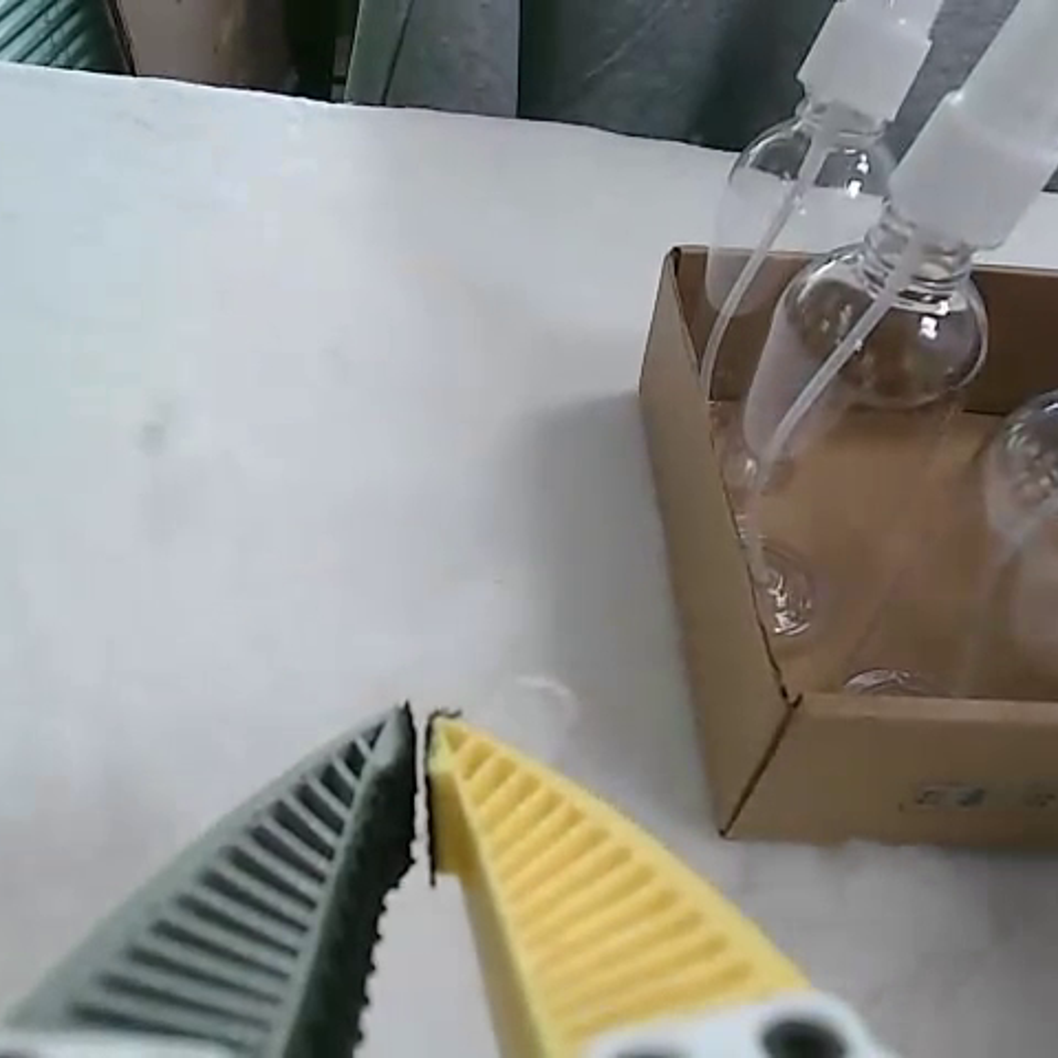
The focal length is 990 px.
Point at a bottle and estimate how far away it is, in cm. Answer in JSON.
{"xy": [878, 336], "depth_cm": 18.9}
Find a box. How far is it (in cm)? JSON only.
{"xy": [810, 761], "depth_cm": 18.7}
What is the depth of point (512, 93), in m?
0.482
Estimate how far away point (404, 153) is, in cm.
39.6
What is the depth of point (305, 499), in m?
0.265
